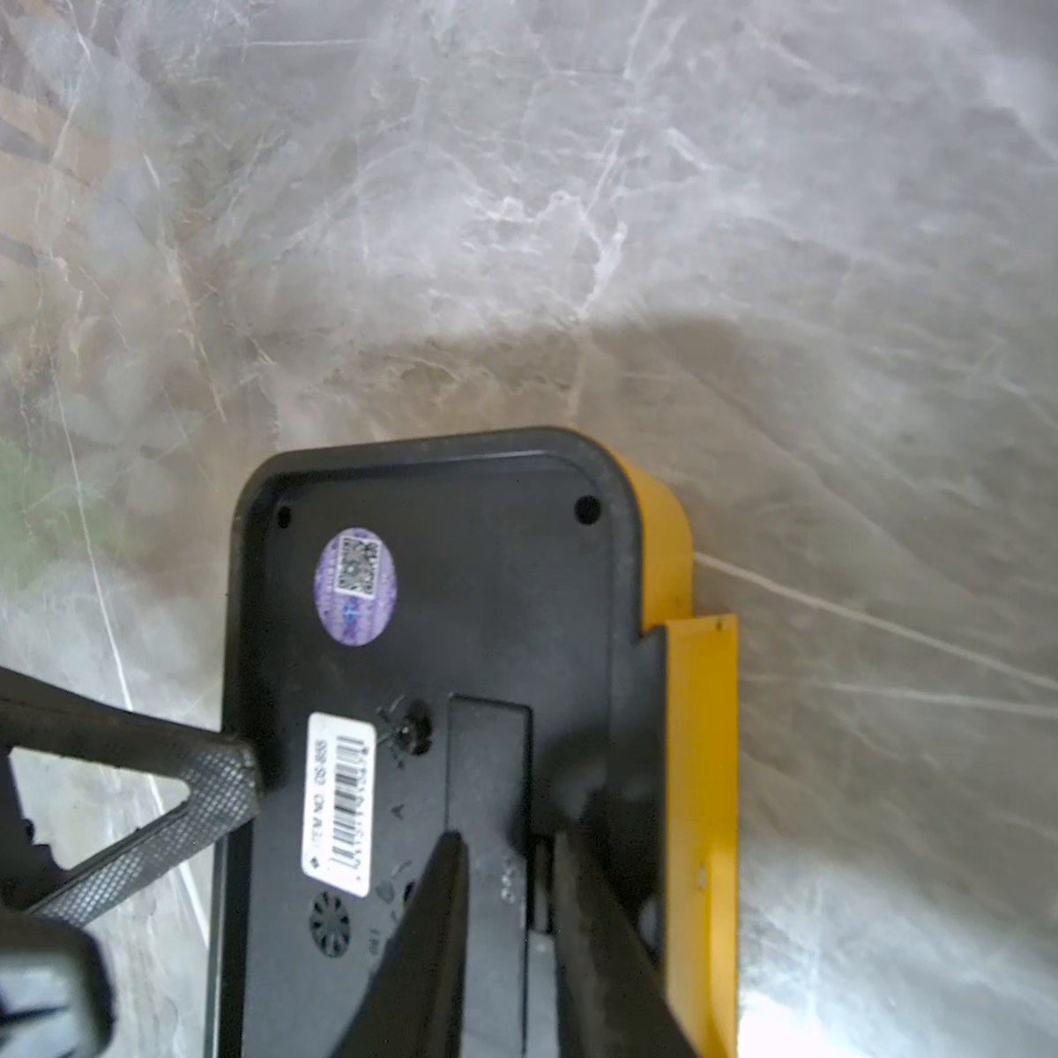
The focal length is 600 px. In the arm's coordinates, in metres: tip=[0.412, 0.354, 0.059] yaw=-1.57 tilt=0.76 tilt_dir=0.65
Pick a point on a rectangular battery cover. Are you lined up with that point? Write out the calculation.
Rectangular battery cover: at (490, 769)
Where the gripper would land if lowered straight down: (518, 858)
Error right in the image ≈ -0.006 m
Error up in the image ≈ 0.012 m
Image right, in the arm's axes = (cos(yaw), sin(yaw)) = (cos(-1.57), sin(-1.57)) = (0.001, -1.000)
Image up, in the arm's axes = (-sin(yaw), cos(yaw)) = (1.000, 0.001)
Move = error right × image right + error up × image up = -0.006 × (0.001, -1.000) + 0.012 × (1.000, 0.001) = (0.012, 0.006) m
New position = tip + move = (0.412, 0.354) + (0.012, 0.006) = (0.424, 0.360) m
Length of the move = √(0.012² + 0.006²) = 0.013 m
Lined up (within 0.02 m)? 0.013 < 0.02, so yes
